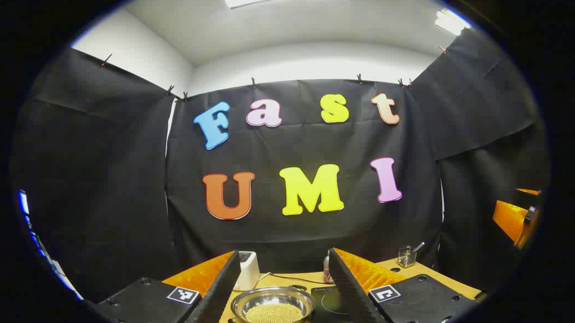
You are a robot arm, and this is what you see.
- Give me the depth of the spot at x=179, y=130. I need it in inches.
- From the viewpoint of this photo, the spot at x=179, y=130 is 42 in away.
- farther from camera: the shallow steel pot located at x=274, y=306 or the spot at x=272, y=127?
- Between the shallow steel pot located at x=274, y=306 and the spot at x=272, y=127, the greater distance from the camera belongs to the spot at x=272, y=127.
- What's the distance from my viewpoint to the spot at x=399, y=186 in inches?
- The spot at x=399, y=186 has a depth from the camera of 35 in.
- Give me the range from the camera to the spot at x=145, y=200. I need it in inches.
- The image puts the spot at x=145, y=200 at a depth of 28 in.
- Say which is more distant from the camera: the spot at x=282, y=259 or the spot at x=337, y=53.
- In terms of distance to the camera, between the spot at x=282, y=259 and the spot at x=337, y=53 the larger belongs to the spot at x=337, y=53.
